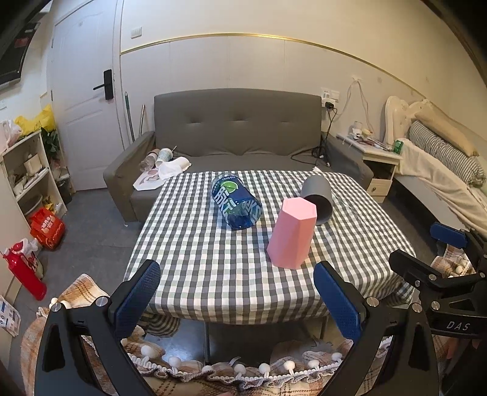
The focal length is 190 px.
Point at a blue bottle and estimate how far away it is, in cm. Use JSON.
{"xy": [240, 208], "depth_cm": 31.2}
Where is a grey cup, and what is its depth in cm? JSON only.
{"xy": [315, 190], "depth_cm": 32.8}
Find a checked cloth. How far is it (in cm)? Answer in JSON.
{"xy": [218, 273], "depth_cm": 26.6}
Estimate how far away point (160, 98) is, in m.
1.02
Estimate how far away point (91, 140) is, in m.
1.19
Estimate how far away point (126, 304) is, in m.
0.07
